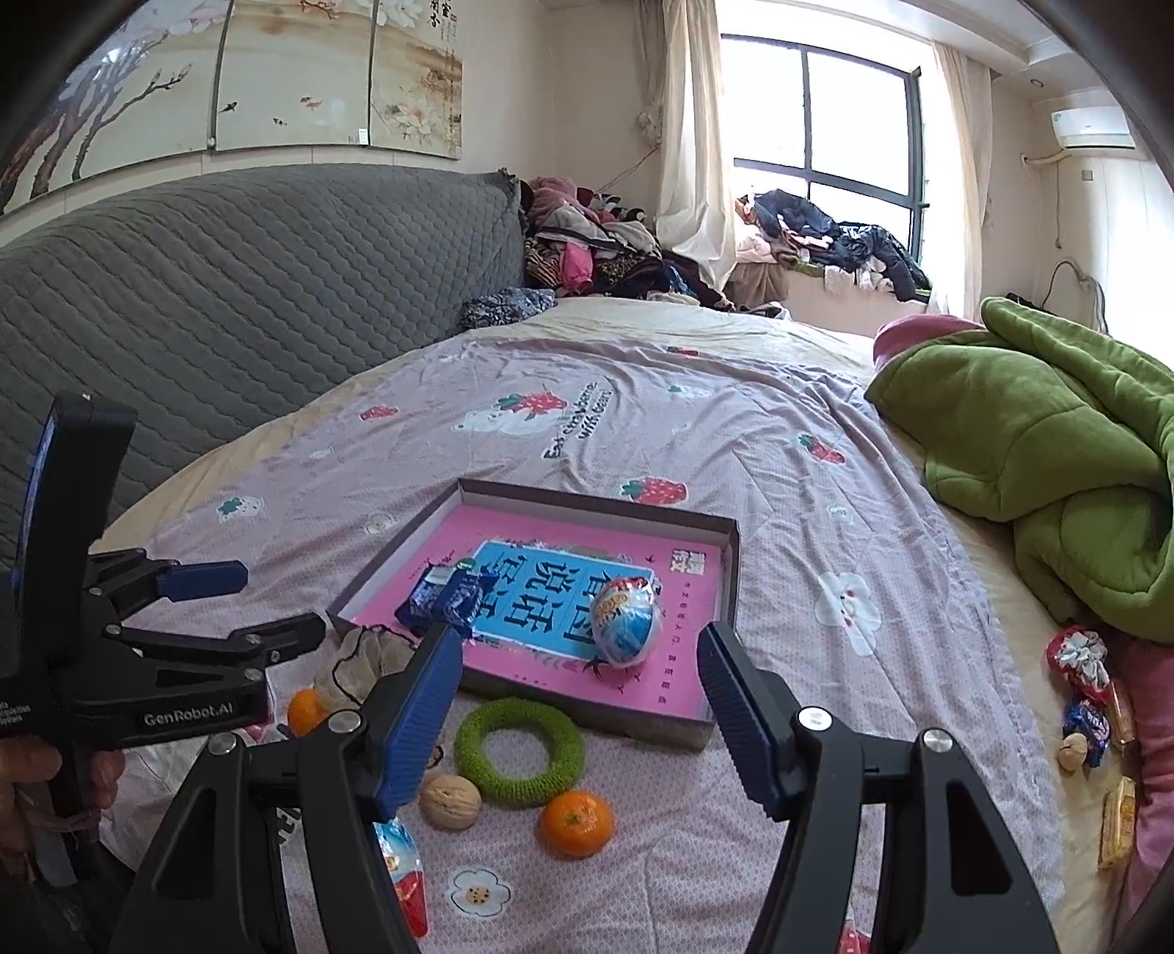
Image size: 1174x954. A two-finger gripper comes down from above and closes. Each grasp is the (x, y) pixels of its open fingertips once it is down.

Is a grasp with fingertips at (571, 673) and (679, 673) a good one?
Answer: No

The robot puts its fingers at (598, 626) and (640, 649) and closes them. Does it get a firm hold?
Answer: No

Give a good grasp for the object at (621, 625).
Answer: [[579, 644], [668, 622]]

